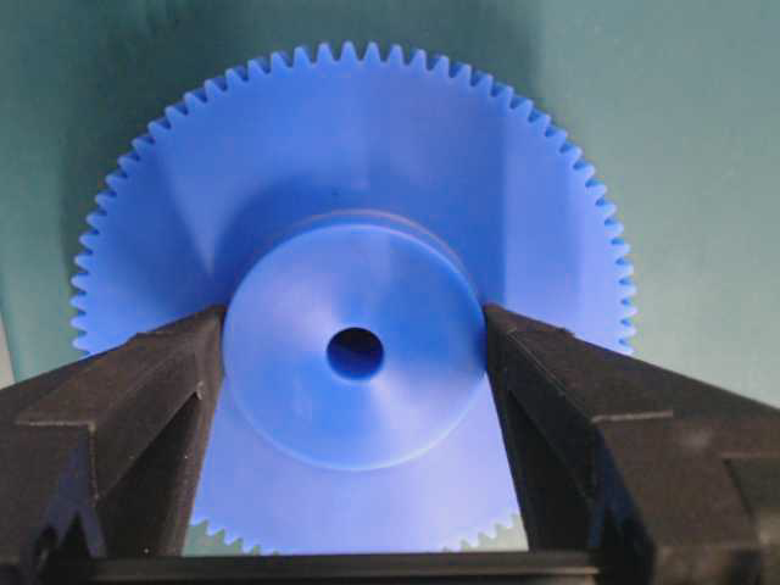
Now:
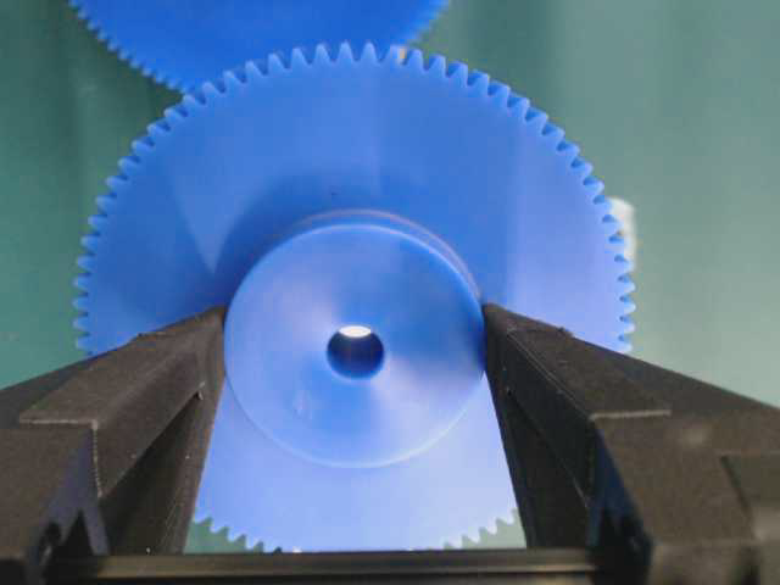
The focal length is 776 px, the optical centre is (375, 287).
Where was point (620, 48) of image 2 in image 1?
out of view
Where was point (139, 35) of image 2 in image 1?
out of view
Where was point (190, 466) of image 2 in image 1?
on the gripper
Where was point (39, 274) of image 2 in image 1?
out of view
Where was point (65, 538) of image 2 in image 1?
on the gripper
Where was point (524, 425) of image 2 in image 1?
on the gripper
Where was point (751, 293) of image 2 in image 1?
hidden
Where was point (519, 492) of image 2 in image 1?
on the gripper
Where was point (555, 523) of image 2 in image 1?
on the gripper
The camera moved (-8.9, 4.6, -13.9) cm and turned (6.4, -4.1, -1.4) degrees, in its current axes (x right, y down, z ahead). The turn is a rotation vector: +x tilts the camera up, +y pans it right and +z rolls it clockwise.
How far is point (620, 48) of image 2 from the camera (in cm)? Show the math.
Same point in image 1: out of view, so can't triangulate
Estimated depth ≈ 30.8 cm
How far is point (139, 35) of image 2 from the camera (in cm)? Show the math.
Same point in image 1: out of view, so can't triangulate
Estimated depth ≈ 27.3 cm
